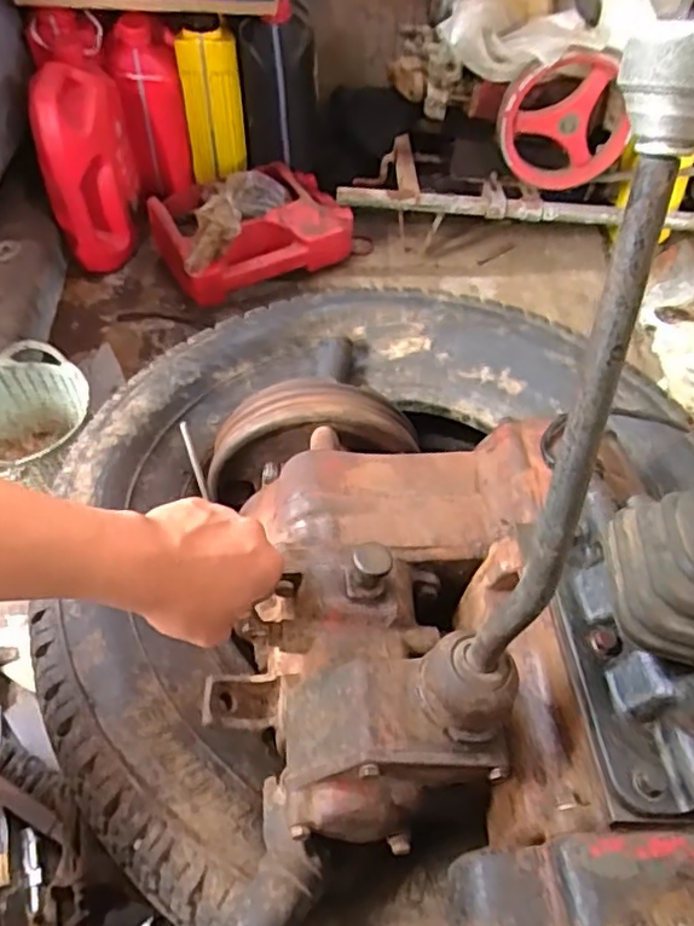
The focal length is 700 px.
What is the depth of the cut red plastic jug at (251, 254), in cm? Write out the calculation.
Edges: (162, 259), (348, 207)
True size ≈ 31.1 cm
Apparent size = √((348 - 162)² + (259 - 207)²) = 193 px
Depth = focal length · true size / apparent size = 700 · 31.1 / 193 = 112.8 cm
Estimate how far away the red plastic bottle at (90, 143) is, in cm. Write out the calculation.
Edges: (55, 36), (110, 272)
True size ≈ 37.2 cm
Apparent size = √((110 - 55)² + (272 - 36)²) = 242 px
Depth = focal length · true size / apparent size = 700 · 37.2 / 242 = 107.6 cm
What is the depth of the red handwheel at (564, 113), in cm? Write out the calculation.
Edges: (568, 53), (568, 190)
True size ≈ 18.1 cm
Apparent size = 190 - 53 = 137 px
Depth = focal length · true size / apparent size = 700 · 18.1 / 137 = 92.5 cm
